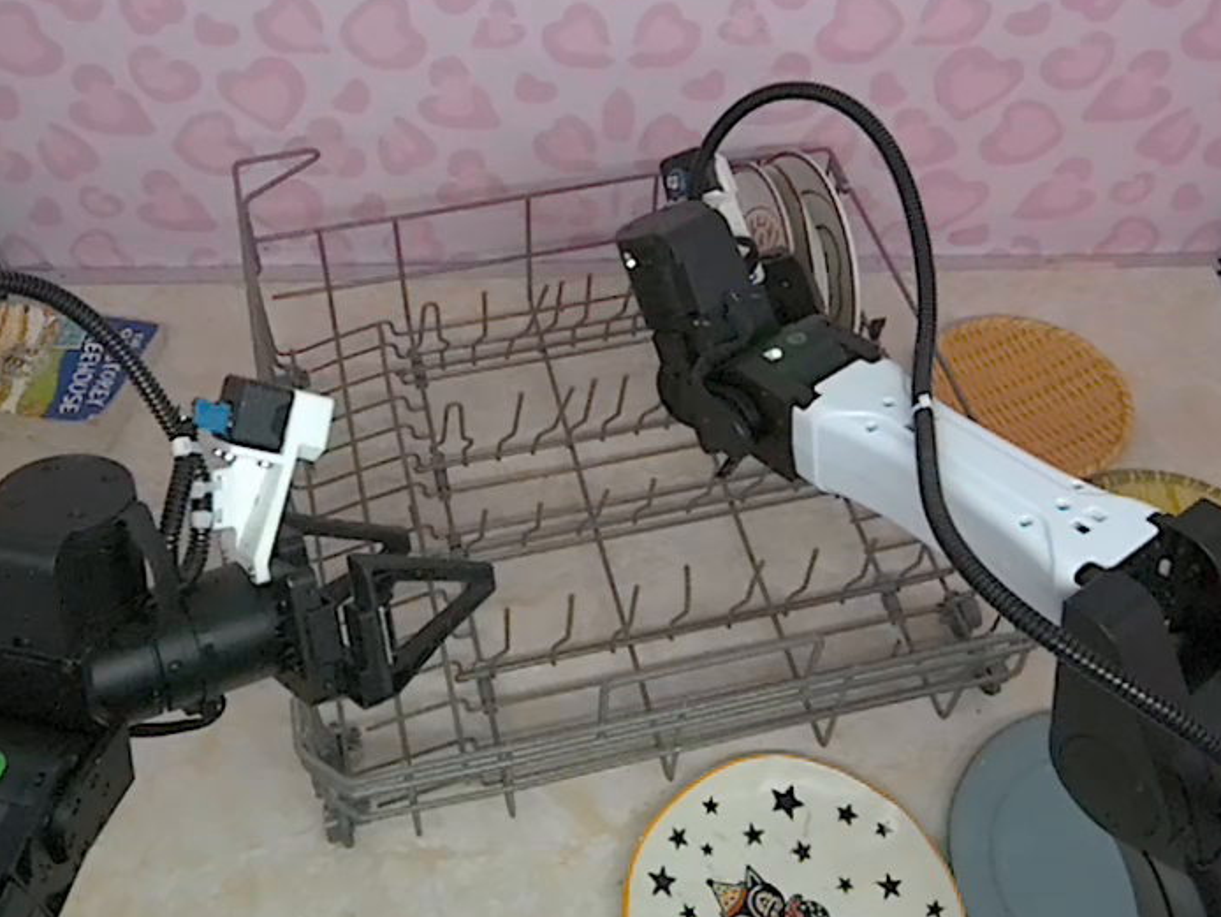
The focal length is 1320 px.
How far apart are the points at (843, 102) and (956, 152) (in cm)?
48.5
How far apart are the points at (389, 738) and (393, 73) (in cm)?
54.3
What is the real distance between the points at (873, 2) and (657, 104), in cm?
19.4
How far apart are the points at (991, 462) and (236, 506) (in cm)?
35.2
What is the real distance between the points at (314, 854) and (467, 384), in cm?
39.9
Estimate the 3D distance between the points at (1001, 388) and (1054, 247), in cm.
21.1
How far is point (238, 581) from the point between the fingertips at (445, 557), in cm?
11.4
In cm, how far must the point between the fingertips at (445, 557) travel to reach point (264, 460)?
11.5
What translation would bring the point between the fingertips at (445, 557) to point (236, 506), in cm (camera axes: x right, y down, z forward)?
-9.3, -3.2, -6.1
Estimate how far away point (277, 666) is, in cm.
61.1
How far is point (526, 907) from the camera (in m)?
0.865
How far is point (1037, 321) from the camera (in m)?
1.173
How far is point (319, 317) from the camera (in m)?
1.111
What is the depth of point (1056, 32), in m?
1.077
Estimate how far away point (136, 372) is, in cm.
59.6
